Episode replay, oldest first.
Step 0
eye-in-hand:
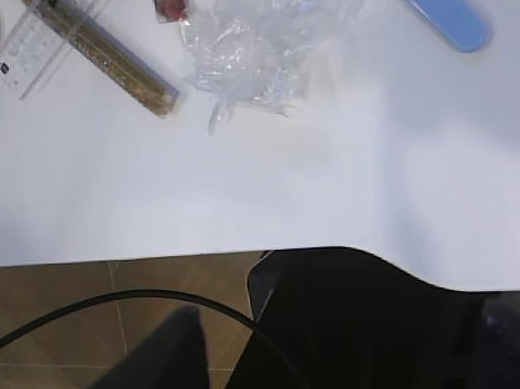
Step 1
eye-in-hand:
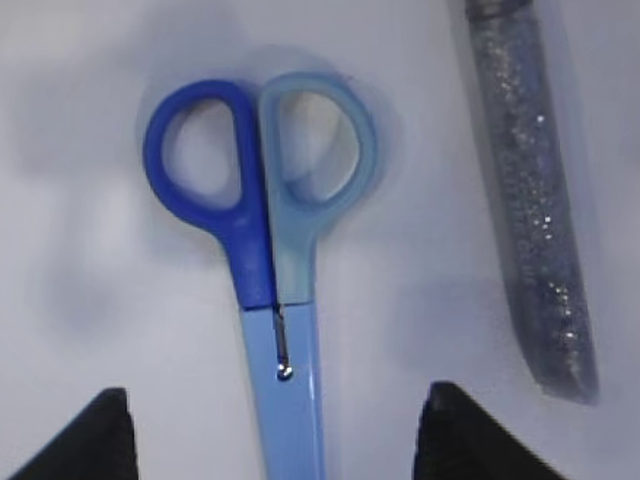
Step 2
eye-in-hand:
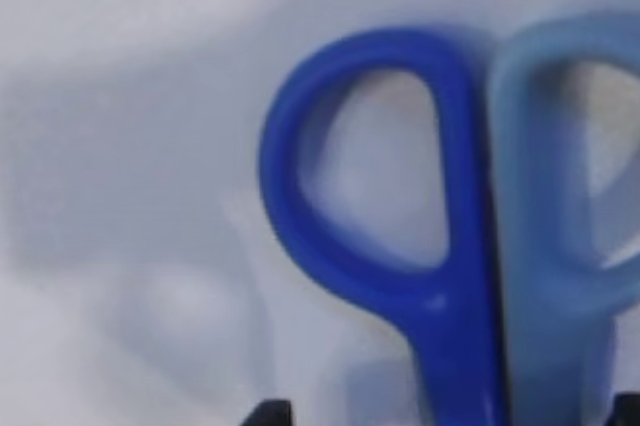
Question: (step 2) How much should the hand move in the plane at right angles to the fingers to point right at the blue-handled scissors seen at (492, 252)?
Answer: 0.006 m to the right and 0.023 m up

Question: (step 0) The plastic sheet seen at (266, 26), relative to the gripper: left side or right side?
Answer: Left

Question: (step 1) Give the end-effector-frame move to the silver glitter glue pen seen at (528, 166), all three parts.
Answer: 0.058 m to the right, 0.025 m up and 0.053 m forward

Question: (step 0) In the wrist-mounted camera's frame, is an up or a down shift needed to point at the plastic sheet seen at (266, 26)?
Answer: Up

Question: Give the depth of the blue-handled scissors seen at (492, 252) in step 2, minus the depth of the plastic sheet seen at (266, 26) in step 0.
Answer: -0.182 m

